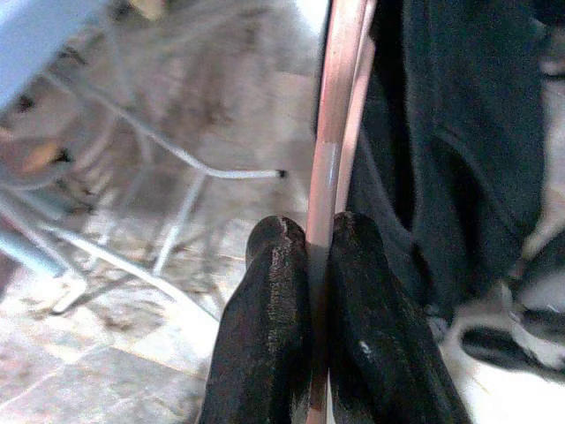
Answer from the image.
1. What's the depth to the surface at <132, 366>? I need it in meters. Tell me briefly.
Around 0.882 metres.
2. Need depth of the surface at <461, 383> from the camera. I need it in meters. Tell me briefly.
0.702 metres.
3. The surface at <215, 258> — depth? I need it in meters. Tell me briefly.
Approximately 0.972 metres.
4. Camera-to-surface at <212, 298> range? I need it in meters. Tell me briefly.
Close to 0.912 metres.
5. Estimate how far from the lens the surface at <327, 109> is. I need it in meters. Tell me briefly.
Its depth is about 0.075 metres.
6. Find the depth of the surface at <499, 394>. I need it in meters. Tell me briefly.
Maybe 0.679 metres.
